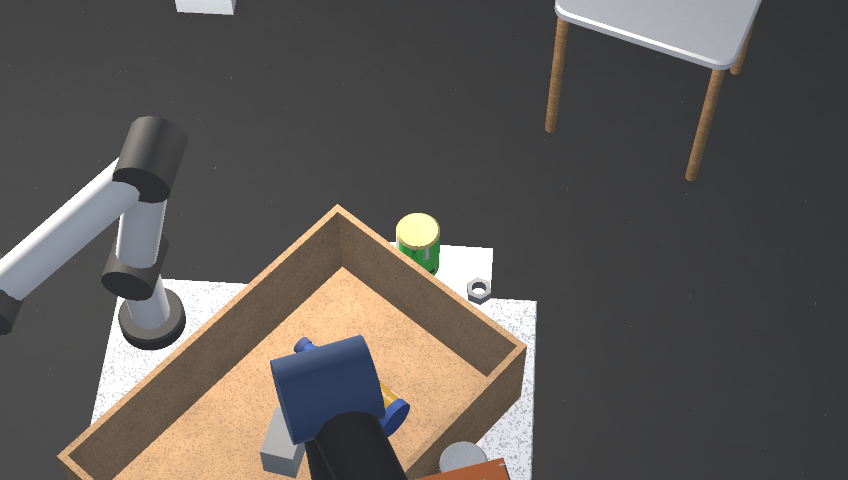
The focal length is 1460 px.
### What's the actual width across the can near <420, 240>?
0.2 feet

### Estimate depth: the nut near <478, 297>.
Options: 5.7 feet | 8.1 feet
8.1 feet

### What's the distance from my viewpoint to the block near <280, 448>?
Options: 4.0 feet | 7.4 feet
7.4 feet

